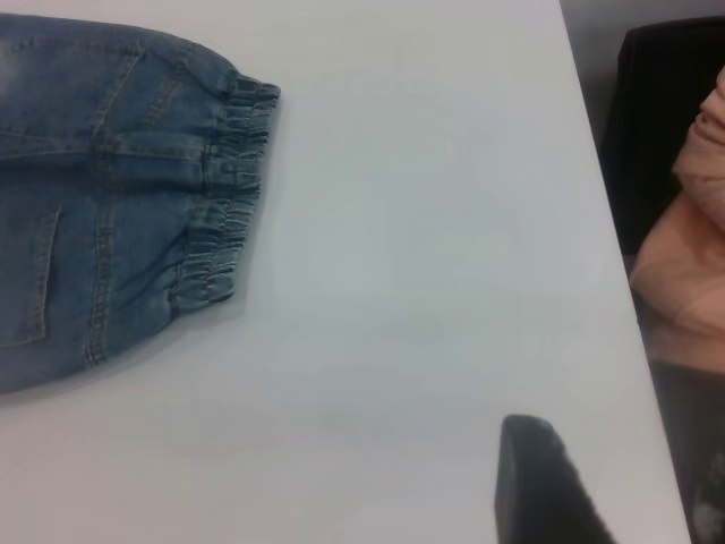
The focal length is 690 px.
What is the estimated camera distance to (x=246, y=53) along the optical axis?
60.0cm

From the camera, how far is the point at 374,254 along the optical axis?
1.594 feet

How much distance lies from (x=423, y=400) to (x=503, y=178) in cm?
19.2

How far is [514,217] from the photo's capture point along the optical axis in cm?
50.3

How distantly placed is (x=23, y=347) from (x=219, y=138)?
20.4cm

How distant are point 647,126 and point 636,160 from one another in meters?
0.039

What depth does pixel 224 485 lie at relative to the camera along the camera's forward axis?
1.311 ft

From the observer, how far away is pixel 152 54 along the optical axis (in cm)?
55.2

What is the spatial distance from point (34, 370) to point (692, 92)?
2.156ft

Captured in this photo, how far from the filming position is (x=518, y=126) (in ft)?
1.809

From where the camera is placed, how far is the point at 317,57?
59.7 centimetres

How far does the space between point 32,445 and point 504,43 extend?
0.482m

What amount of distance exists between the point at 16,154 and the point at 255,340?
0.737ft

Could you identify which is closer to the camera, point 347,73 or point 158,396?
point 158,396

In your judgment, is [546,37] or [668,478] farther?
[546,37]

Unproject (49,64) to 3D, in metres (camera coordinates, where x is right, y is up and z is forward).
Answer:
(-0.241, 0.168, 0.547)

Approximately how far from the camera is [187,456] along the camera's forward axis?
1.341 feet

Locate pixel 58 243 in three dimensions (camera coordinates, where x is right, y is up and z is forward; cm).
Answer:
(-20.6, 2.4, 48.1)

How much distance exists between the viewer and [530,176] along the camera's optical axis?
20.59 inches

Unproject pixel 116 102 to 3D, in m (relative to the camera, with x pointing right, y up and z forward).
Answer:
(-0.179, 0.131, 0.519)

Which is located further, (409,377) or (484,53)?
(484,53)
